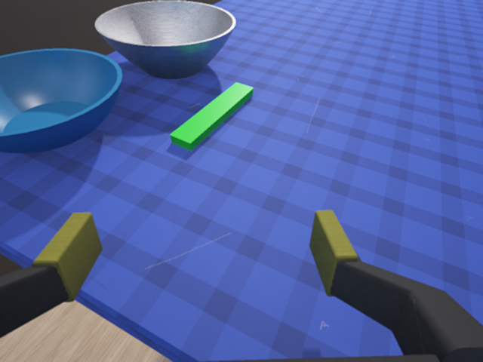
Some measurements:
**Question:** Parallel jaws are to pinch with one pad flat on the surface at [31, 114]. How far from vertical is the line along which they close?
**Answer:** About 0°.

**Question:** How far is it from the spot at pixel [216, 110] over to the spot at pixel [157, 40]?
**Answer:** About 14.1 centimeters.

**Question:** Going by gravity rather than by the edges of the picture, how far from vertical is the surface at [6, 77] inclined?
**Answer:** About 30°.

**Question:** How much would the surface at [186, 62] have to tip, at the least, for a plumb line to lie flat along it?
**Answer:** About 38°.

